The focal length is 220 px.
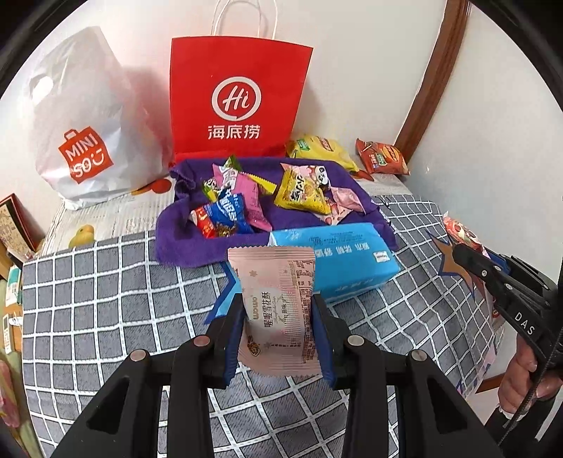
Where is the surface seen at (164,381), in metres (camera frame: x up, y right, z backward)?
(-0.051, -0.042, -0.061)

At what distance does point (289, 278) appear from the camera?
115 millimetres

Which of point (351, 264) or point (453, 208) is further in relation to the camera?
point (453, 208)

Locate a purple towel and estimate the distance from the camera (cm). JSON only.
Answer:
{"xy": [183, 243], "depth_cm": 23.7}

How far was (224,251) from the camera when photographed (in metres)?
0.26

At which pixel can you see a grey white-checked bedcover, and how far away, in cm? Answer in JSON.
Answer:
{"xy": [106, 282], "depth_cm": 21.6}

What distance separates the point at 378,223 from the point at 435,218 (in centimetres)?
29.0

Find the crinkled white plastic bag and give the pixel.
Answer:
(81,119)

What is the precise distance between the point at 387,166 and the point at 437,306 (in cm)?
42.7

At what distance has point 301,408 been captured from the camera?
172mm

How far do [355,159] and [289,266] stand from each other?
1.906 ft

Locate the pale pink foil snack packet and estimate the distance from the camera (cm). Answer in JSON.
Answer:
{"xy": [278, 309], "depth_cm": 10.5}

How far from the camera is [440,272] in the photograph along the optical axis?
332 mm

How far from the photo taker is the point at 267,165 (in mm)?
409

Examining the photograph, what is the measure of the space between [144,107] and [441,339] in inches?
25.79

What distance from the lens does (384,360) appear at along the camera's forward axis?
2.61 inches

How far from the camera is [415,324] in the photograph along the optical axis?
257 millimetres

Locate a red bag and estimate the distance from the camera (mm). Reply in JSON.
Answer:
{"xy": [239, 98], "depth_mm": 300}

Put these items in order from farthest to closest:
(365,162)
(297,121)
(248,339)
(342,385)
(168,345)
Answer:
(365,162), (297,121), (168,345), (248,339), (342,385)

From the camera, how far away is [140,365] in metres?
0.06

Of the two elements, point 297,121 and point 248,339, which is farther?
point 297,121

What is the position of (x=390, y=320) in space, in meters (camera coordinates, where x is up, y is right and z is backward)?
(-0.106, 0.158, -0.261)
